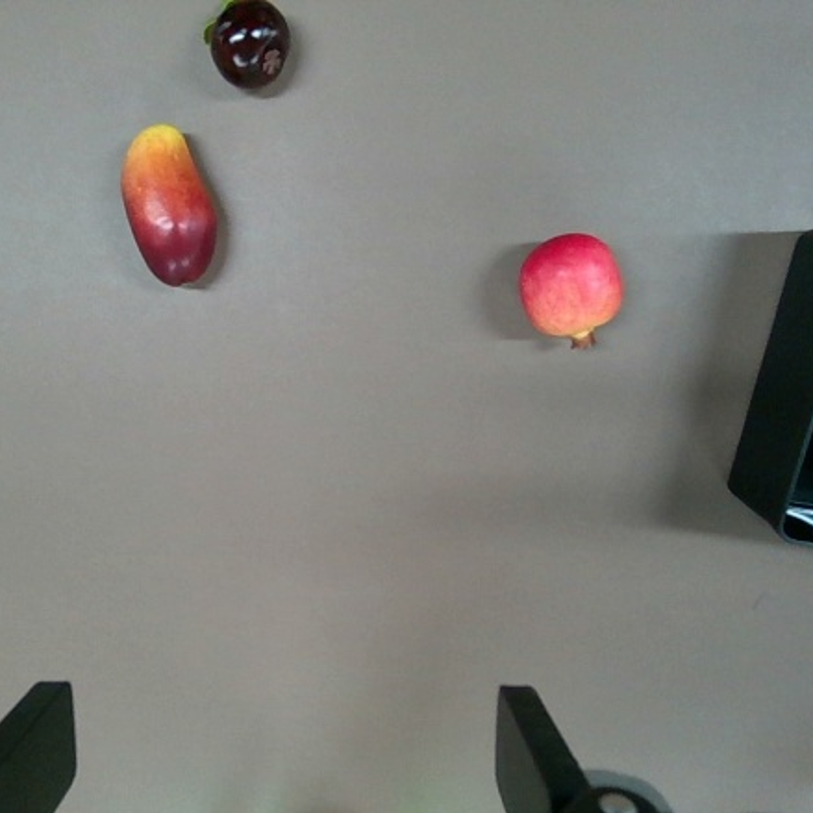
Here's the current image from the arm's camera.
**Operator here: in the gripper camera, should I jog up or down to aim at the red crowned fruit at (569, 282)? Format: JSON**
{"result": "up"}

**Is the red crowned fruit at (569, 282) to the gripper's left or to its right? Format: JSON**
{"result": "right"}

**how far ahead of the gripper tips is the red crowned fruit at (569, 282) along its axis
[mm] Format: JSON**
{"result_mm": 373}

